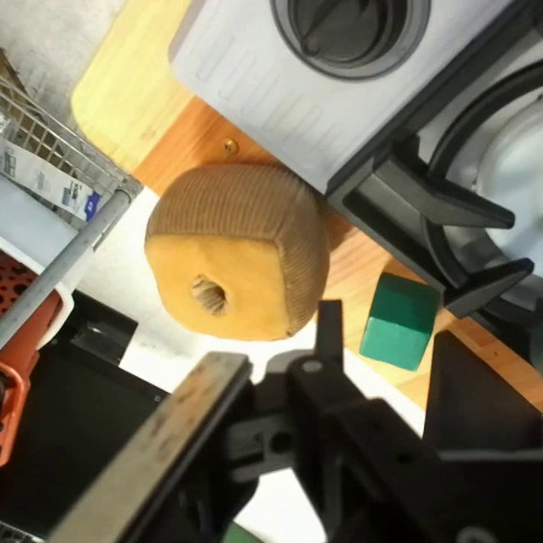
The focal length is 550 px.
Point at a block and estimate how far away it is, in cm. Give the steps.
Position in the image: (403, 310)
Edges: (370, 313), (432, 331)
Size in pixels = √((432 − 370)² + (331 − 313)²) = 65 px
Physical size ≈ 2.7 cm
Distance = focal length × physical size / size in pixels = 550 × 2.7 / 65 = 22.8 cm
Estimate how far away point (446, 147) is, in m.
0.17
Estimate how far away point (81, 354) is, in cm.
126.5
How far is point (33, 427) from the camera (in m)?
1.15
